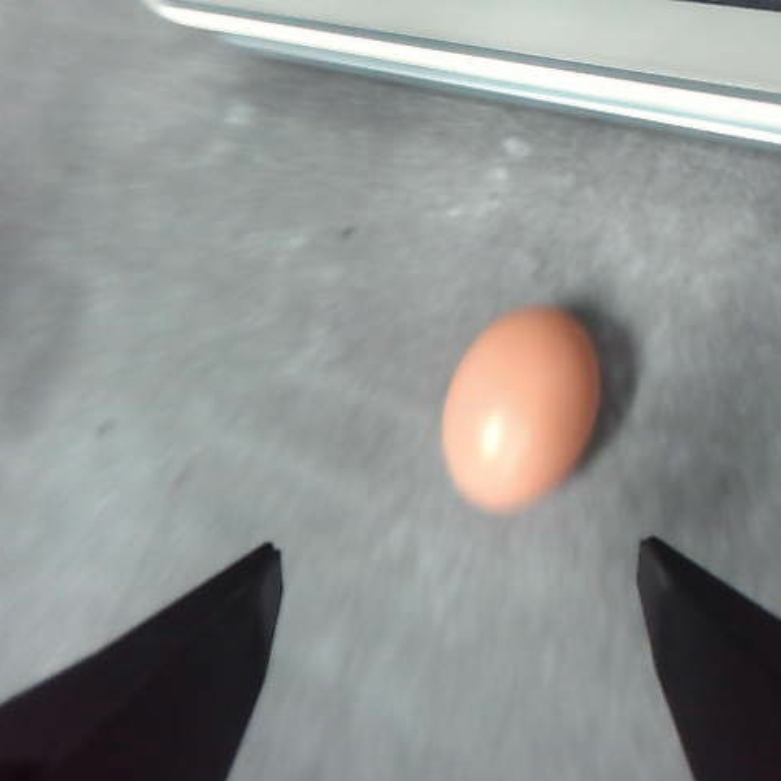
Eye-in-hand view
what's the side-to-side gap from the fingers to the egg Right: 1.6 centimetres.
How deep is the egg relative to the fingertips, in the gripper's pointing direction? About 7.8 centimetres.
